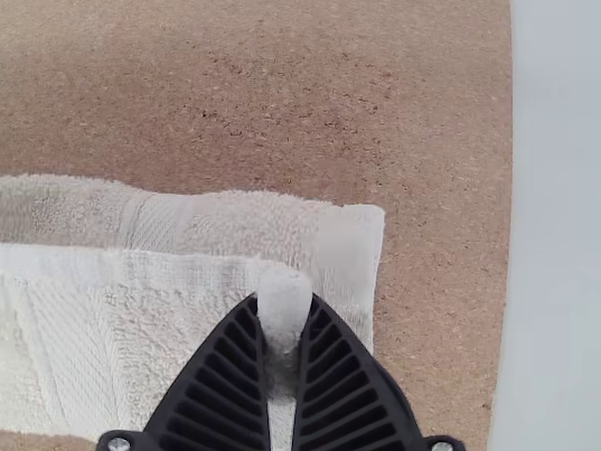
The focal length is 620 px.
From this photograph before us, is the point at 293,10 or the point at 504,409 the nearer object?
the point at 504,409

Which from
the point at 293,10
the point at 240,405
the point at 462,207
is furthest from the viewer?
the point at 293,10

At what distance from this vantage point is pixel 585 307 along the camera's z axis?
234mm

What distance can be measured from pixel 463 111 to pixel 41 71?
0.189 m

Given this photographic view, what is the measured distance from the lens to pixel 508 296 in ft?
0.770

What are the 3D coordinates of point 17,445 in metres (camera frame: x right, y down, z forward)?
(-0.116, 0.090, 0.213)

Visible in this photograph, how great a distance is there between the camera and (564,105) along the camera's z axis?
0.259 meters

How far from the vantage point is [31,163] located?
24.0 cm

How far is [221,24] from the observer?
0.259 m

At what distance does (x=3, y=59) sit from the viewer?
0.827ft

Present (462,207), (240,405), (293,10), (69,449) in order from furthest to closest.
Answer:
(293,10), (462,207), (69,449), (240,405)

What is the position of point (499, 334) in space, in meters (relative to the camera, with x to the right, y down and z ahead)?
(0.079, 0.043, 0.229)

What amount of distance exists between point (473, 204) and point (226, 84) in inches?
4.46

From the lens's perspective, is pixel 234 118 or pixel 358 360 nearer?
pixel 358 360

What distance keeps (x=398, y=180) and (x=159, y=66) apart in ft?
0.368

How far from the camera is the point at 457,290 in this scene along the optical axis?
0.233 metres

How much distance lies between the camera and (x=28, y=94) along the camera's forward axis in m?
0.248

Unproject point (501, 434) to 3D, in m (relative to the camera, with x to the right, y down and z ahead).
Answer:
(0.080, 0.083, 0.220)

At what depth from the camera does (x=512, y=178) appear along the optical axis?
246mm

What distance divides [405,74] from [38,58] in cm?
16.7

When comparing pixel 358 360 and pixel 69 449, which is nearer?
pixel 358 360

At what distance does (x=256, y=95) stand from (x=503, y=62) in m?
0.114

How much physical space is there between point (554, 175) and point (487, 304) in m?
0.068
